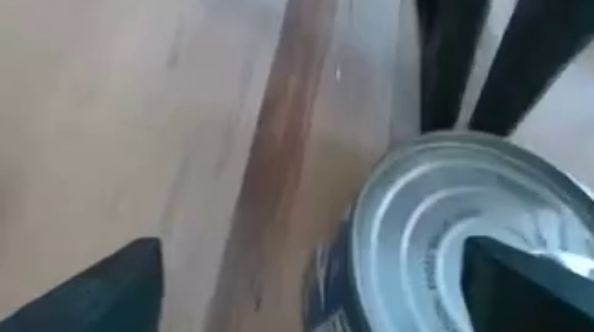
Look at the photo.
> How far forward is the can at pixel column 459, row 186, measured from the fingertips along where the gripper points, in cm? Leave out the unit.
4.5
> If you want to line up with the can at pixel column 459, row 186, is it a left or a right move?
right
